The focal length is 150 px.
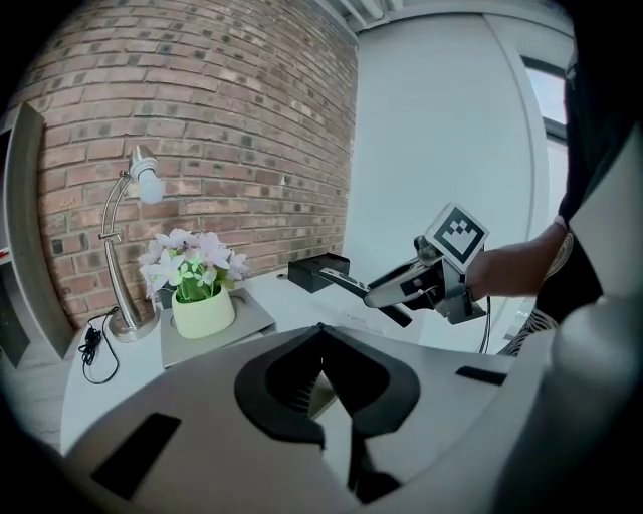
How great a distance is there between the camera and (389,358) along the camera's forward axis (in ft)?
0.179

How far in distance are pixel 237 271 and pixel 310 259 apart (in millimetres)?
368

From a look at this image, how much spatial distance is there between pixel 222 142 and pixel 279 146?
0.755 feet

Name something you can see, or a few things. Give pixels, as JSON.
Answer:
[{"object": "remote", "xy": [345, 286]}]

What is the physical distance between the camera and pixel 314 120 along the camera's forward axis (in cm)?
60.8

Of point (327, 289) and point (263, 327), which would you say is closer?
point (263, 327)

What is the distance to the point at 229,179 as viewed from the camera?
436mm

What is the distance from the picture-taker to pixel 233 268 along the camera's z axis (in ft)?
1.070

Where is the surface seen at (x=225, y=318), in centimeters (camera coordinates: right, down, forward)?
(-18.8, 13.1, 26.7)

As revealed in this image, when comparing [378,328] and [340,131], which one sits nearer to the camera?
[378,328]

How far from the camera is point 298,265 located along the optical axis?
565 mm

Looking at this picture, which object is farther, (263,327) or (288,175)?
(288,175)

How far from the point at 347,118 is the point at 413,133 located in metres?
0.415

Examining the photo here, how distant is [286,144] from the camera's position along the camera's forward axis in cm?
54.9

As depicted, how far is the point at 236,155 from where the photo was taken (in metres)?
0.425

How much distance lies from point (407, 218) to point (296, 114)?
30.51 inches

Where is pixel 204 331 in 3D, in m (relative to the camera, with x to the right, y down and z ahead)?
(-0.218, 0.148, 0.232)

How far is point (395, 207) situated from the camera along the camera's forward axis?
0.816m
